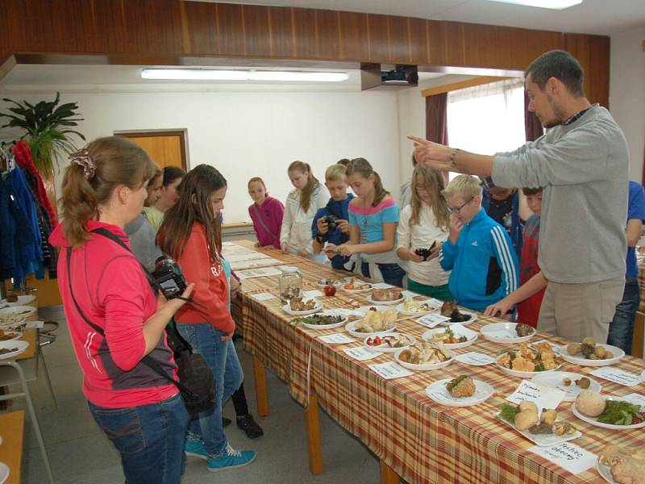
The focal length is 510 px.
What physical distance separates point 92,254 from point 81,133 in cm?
596

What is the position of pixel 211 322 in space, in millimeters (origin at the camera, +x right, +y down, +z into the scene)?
(-461, 334, 2107)

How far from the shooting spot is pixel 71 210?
4.06ft

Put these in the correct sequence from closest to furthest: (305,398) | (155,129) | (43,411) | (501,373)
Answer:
(501,373) < (305,398) < (43,411) < (155,129)

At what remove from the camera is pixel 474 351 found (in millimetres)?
1777

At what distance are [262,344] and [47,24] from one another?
2.25 meters

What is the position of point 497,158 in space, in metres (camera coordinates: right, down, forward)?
(0.60, -0.28, 1.73)

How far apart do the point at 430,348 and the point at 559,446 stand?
589mm

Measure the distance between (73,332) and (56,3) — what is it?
2506 millimetres

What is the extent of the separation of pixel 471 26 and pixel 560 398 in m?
3.87

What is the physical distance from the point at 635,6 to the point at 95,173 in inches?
181

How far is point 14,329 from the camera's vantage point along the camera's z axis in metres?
2.87

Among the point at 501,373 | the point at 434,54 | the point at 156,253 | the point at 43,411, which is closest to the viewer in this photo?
the point at 501,373

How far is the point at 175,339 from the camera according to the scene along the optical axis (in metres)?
1.52

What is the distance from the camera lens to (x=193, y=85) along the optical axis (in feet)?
22.7

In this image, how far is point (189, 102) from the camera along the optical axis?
6.96 m

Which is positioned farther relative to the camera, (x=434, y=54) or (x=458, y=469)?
(x=434, y=54)

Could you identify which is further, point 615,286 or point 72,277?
point 615,286

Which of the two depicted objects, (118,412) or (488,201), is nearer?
(118,412)

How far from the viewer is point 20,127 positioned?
5926 mm

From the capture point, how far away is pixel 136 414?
1.33 metres

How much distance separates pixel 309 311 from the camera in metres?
2.37

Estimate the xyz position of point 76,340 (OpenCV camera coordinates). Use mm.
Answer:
(-640, 257, 1316)
